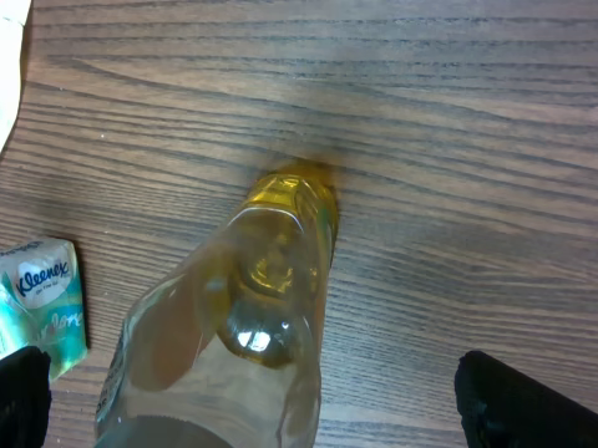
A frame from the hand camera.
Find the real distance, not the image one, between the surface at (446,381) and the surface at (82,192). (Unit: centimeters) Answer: 21.1 centimeters
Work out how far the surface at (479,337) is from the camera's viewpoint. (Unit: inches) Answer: 7.9 inches
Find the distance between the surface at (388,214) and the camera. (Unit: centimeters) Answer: 18.9 centimeters
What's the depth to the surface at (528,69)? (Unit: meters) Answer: 0.166 meters
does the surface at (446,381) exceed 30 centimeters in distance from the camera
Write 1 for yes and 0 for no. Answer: 0
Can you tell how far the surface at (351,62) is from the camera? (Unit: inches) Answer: 6.8 inches
